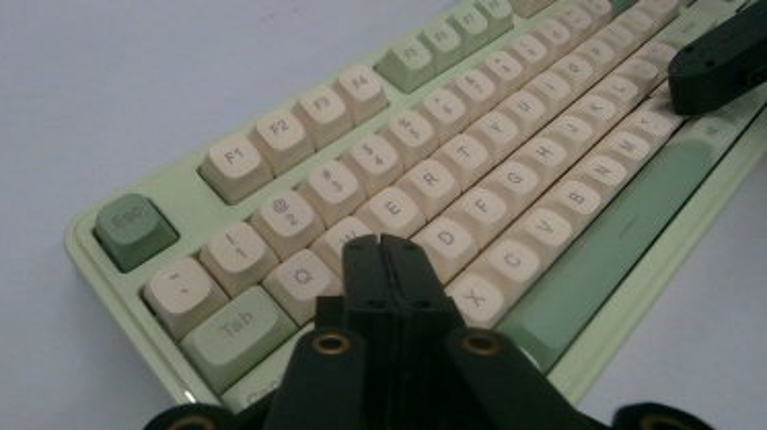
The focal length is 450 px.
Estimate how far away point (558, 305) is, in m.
0.13
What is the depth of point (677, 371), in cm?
15.0
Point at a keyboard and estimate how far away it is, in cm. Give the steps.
Position in the image: (492, 142)
Edge pixels: (82, 212), (729, 196)
Span in the image = sqrt((729 - 82)^2 + (212 - 196)^2) = 647 px
Physical span: about 22.9 cm
Distance from the camera = focal length * physical span / span in the image = 450 * 22.9 / 647 = 15.9 cm
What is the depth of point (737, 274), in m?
0.17
